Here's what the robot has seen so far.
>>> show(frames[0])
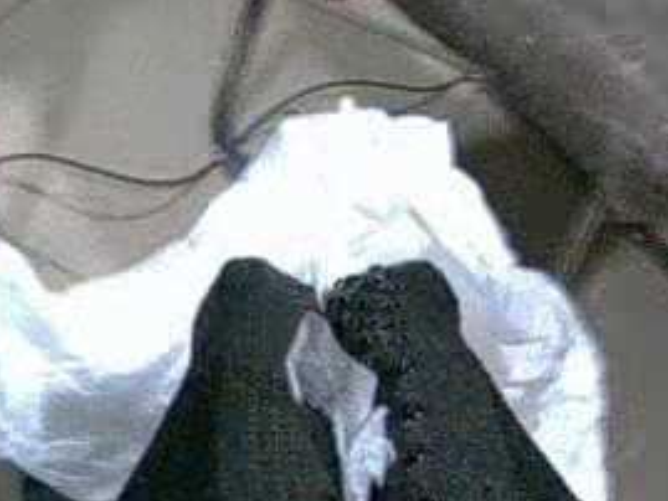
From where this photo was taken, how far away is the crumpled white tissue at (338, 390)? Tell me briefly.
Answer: Around 73 mm.
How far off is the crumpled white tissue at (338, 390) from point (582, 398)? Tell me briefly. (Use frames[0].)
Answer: Just about 43 mm.
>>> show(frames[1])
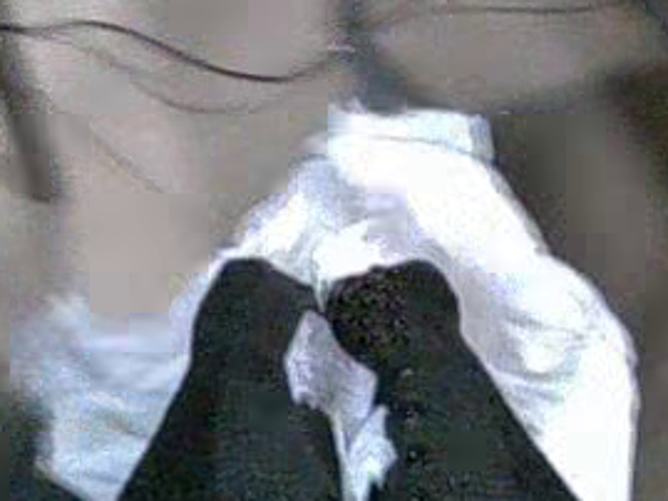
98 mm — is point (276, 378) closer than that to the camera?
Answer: yes
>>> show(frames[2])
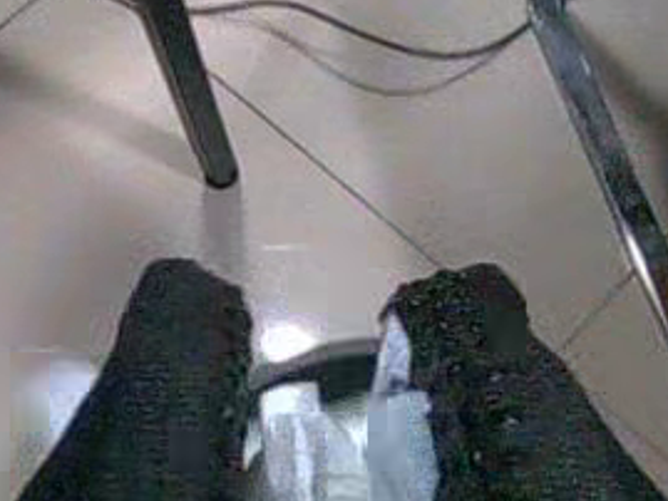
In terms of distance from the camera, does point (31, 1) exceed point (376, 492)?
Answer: yes
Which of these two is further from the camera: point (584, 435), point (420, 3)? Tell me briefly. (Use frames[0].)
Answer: Point (420, 3) is further away.
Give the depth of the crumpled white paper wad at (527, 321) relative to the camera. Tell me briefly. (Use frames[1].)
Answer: 111 mm, roughly.
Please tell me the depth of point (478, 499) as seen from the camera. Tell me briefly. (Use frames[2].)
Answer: About 70 mm.
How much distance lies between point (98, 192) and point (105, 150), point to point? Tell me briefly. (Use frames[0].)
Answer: About 60 mm apart.
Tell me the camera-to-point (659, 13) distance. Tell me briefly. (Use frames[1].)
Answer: Maybe 449 mm.
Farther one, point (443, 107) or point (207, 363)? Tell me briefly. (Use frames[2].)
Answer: Point (443, 107) is further away.
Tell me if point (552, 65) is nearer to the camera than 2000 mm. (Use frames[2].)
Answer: yes
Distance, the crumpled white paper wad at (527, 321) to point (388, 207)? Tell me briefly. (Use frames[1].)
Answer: The distance is about 21 mm.
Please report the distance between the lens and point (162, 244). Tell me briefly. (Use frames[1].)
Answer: Depth: 776 mm.
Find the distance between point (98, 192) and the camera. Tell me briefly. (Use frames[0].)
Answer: It's roughly 1003 mm from the lens.
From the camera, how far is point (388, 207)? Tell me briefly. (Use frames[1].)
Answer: About 102 mm from the camera.
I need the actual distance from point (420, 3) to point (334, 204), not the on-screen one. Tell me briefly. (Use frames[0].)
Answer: They're about 605 mm apart.
